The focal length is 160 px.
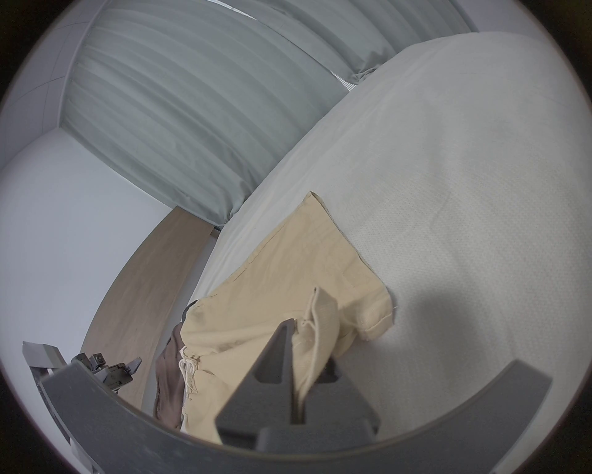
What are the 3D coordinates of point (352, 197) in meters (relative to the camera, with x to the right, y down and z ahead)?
(0.069, -0.049, 0.184)

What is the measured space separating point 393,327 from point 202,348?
289 millimetres

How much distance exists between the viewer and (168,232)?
100.2 cm

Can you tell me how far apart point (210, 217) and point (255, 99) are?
3.197 feet

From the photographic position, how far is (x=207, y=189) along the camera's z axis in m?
1.13

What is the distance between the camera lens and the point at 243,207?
105.7cm

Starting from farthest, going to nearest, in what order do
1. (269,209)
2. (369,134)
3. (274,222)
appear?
(269,209) > (274,222) > (369,134)

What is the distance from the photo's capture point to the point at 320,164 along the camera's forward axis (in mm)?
332

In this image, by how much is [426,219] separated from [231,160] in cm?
119.0

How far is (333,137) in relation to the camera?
0.38 m

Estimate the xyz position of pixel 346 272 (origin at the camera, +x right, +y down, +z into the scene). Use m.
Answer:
(0.042, 0.029, 0.127)

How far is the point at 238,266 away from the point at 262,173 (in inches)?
33.44

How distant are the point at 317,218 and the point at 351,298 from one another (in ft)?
0.40

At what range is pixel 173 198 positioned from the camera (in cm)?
112.4

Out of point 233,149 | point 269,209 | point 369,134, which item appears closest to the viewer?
point 369,134

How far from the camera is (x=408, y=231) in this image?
0.10 meters

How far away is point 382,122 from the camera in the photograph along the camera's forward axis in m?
0.22

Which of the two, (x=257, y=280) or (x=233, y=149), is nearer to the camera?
(x=257, y=280)

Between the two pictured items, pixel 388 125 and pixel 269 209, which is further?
pixel 269 209

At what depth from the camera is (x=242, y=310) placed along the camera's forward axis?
0.753 feet

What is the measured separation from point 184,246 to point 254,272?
107.5 centimetres

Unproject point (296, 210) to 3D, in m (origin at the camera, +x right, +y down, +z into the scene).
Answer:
(0.001, -0.045, 0.270)

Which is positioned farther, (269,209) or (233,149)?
(233,149)
